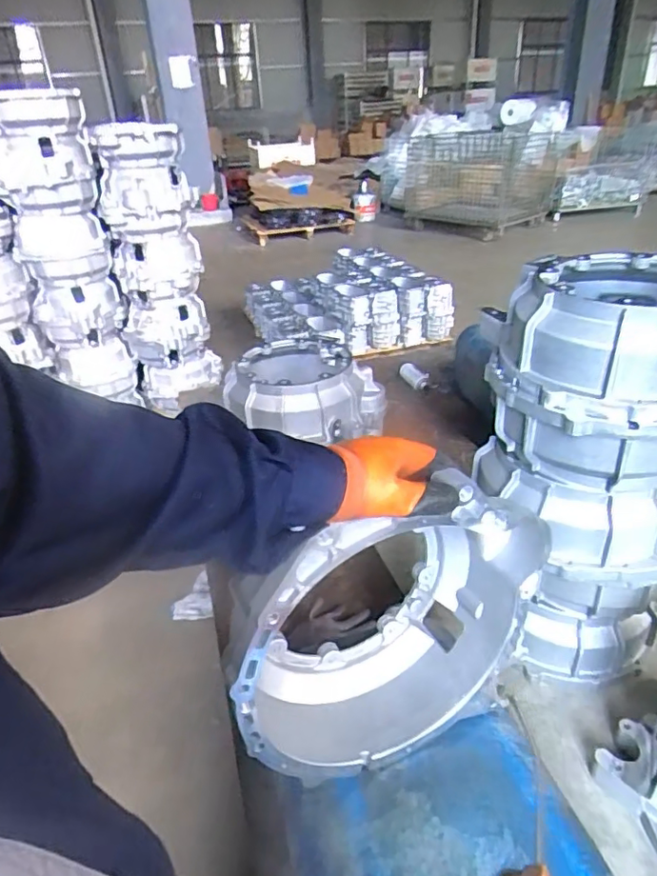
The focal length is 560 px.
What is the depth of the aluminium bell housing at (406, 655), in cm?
58.7
